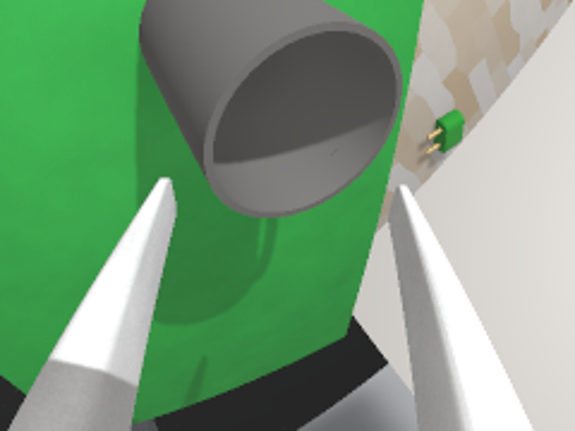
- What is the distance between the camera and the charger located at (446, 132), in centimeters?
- 35.4cm
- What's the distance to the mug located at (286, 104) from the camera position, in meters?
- 0.205m
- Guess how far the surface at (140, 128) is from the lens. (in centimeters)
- 22.3cm
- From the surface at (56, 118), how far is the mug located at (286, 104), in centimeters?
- 12.1cm
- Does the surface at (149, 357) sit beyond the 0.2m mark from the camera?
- yes
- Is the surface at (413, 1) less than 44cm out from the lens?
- yes
